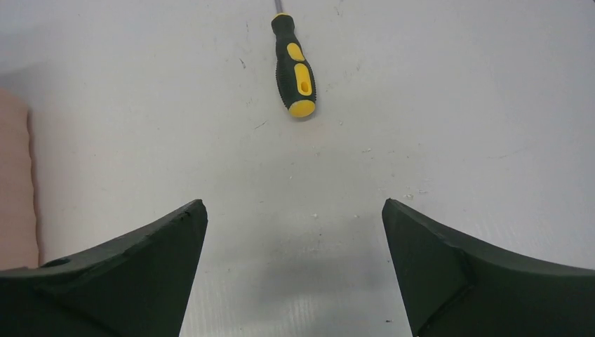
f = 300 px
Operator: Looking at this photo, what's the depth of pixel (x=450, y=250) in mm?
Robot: 85
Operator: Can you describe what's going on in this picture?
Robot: A screwdriver lies on a pale, slightly scuffed surface, with part of its shaft cut off by the top of the photo. Two dark gripper fingers reach in from the lower corners, and a brownish-pink object is partly visible at the left edge. The gripper isn't holding anything.
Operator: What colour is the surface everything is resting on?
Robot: The surface is a pale grey or off-white.
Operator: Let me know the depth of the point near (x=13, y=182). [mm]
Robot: 245
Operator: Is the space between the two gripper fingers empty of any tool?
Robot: Yes, it's empty.
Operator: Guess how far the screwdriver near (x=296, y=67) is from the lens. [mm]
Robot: 232
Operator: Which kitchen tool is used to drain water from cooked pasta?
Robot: A colander.
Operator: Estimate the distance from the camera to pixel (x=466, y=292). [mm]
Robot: 77
